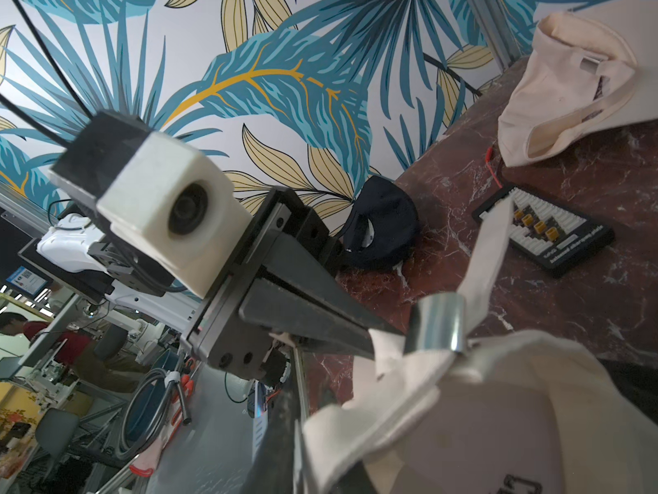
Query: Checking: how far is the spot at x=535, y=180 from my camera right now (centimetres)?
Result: 42.6 centimetres
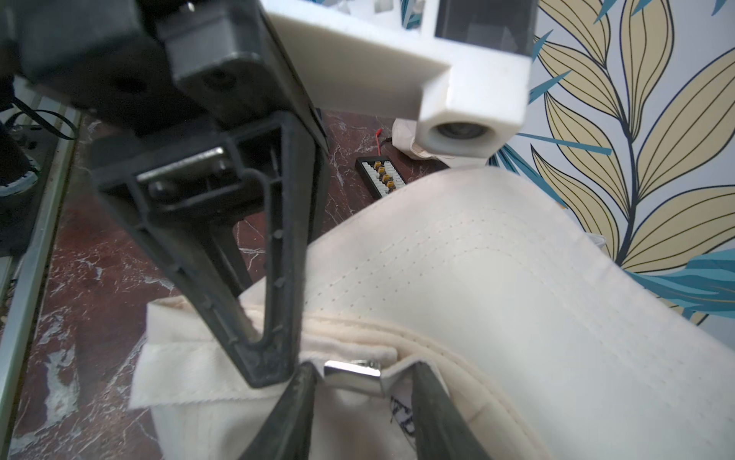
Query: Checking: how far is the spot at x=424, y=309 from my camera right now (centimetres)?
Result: 9.4 centimetres
